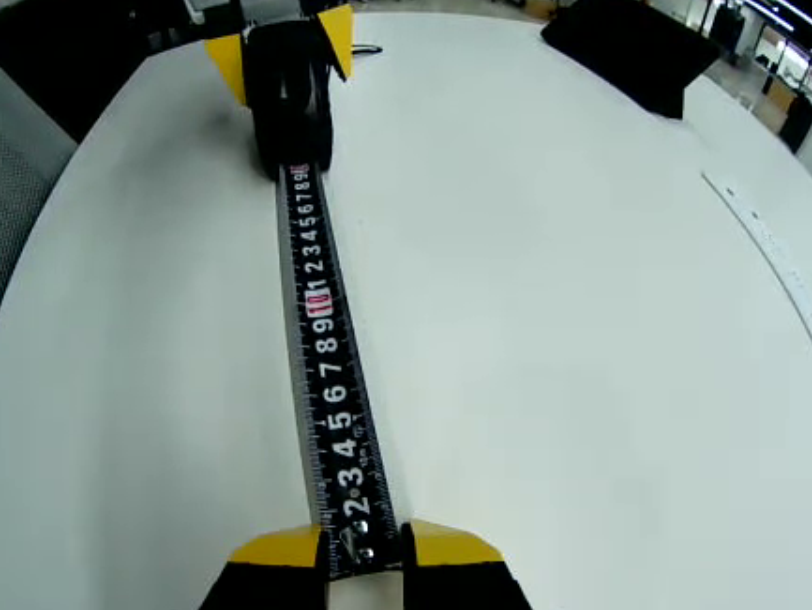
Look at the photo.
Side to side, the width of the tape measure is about 25 millimeters.
